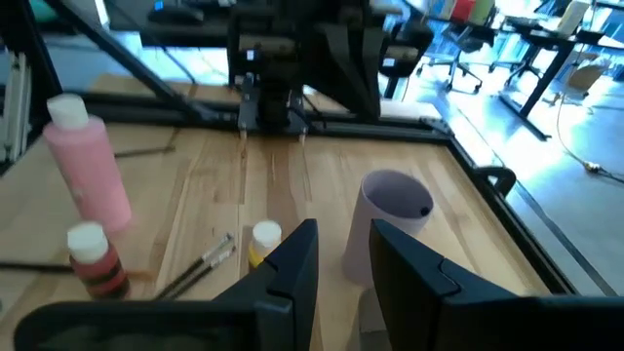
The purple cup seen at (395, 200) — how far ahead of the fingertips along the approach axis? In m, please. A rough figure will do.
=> Close to 0.23 m.
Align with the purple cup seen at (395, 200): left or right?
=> I'd say right.
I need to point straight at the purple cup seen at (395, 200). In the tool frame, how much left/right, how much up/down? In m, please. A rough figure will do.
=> The gripper should go 0.08 m right and 0.10 m down.
